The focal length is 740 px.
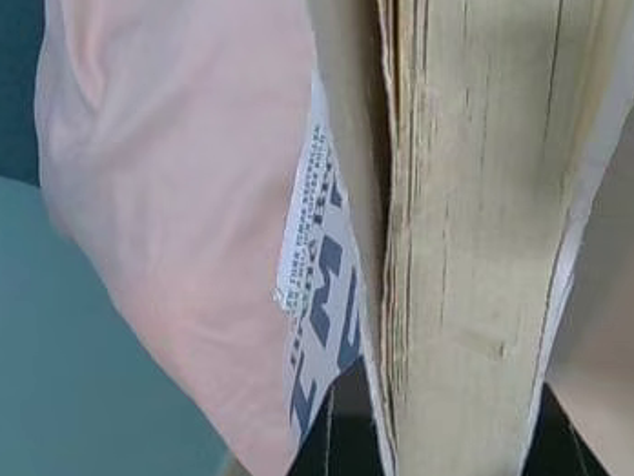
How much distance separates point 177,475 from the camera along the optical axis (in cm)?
97.9

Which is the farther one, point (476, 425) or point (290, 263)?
point (290, 263)

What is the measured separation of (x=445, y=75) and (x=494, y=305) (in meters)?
0.022

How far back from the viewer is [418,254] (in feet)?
0.234

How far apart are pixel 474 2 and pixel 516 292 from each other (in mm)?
27

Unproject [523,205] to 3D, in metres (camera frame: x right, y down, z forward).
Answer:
(0.020, -0.003, 0.070)

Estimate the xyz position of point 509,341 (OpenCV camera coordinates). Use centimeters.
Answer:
(1.9, 1.0, 7.1)

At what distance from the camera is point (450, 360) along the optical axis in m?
0.072

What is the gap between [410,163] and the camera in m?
0.071

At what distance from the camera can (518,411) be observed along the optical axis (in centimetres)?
7.1

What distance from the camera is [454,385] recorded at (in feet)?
0.235

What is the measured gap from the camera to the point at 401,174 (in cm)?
7.1

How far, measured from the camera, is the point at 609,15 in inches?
2.65

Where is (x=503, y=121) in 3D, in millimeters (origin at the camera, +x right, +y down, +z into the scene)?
(18, -11, 69)

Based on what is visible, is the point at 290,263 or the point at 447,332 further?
the point at 290,263

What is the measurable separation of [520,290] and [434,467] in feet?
0.065

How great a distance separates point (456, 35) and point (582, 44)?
0.012m

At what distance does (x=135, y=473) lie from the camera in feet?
3.046
